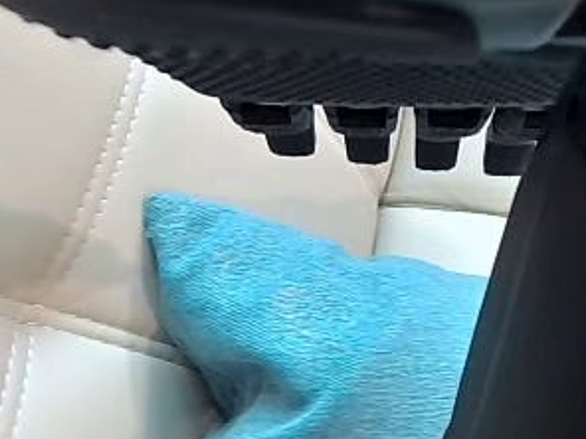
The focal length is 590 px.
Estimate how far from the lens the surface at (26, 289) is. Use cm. 27.7 cm.
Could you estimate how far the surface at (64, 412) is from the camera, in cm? 28.8 cm.
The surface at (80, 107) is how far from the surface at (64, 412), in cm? 13.7 cm.
